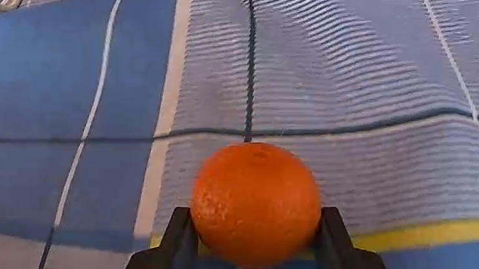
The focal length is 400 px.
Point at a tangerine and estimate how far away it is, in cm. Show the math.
Location: (254, 192)
Edge pixels: (192, 199), (320, 212)
Apparent size = sqrt((320 - 192)^2 + (212 - 199)^2) = 129 px
Real size ≈ 3.6 cm
Depth = focal length * real size / apparent size = 400 * 3.6 / 129 = 11.2 cm
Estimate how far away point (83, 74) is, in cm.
19.1
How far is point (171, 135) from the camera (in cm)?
16.0
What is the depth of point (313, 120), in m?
0.152
